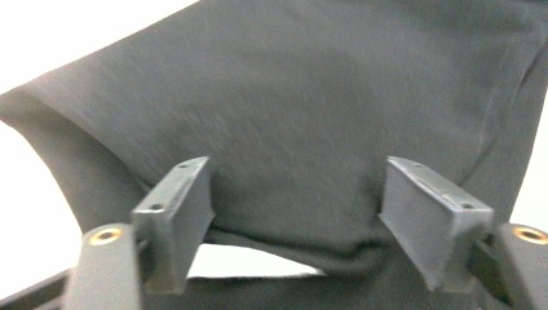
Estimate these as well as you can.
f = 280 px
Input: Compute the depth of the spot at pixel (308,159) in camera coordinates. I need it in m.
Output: 0.157
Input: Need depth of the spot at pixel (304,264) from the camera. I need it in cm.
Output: 12.9
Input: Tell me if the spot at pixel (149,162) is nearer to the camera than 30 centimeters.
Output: yes
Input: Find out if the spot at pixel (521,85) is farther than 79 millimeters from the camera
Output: yes
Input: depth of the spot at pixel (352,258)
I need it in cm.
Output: 13.1
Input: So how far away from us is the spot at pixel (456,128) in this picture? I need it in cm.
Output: 16.9
